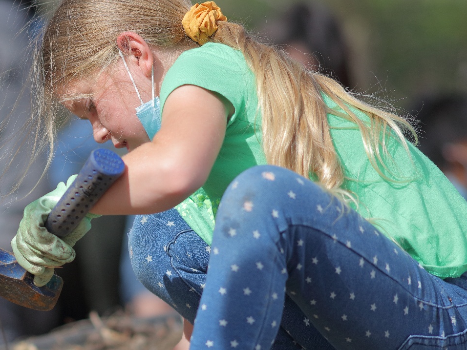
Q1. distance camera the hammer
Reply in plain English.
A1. Measured from the camera, the hammer is 4.5 ft away.

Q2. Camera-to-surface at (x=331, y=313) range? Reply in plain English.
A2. The distance between the lens and the surface at (x=331, y=313) is 4.5 ft.

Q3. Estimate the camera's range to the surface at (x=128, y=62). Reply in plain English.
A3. The depth of the surface at (x=128, y=62) is 4.9 ft.

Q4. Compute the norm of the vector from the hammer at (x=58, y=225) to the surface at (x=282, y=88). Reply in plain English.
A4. The vector from the hammer at (x=58, y=225) to the surface at (x=282, y=88) has a length of 1.0 ft.

